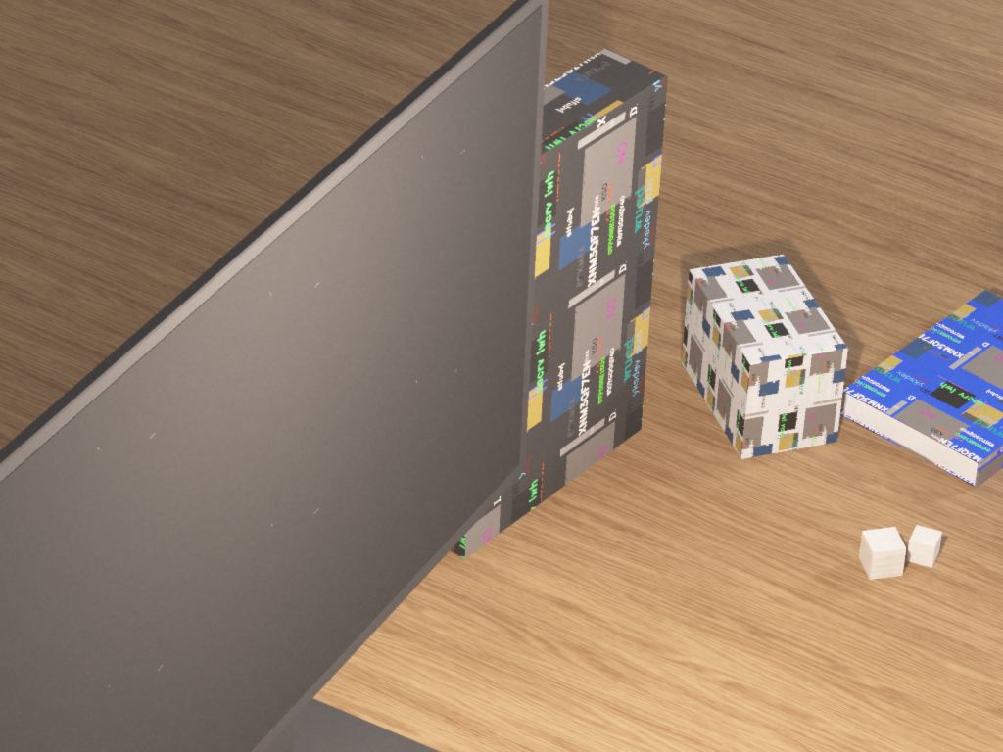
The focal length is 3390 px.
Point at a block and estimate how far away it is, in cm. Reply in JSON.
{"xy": [882, 552], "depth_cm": 223.1}
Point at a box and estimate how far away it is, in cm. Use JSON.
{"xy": [763, 355], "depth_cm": 230.0}
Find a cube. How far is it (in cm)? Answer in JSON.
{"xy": [924, 545], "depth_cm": 224.7}
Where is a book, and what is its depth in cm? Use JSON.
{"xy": [942, 393], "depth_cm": 237.6}
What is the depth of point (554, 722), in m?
2.120
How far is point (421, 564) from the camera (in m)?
2.077
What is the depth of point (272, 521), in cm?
186.9
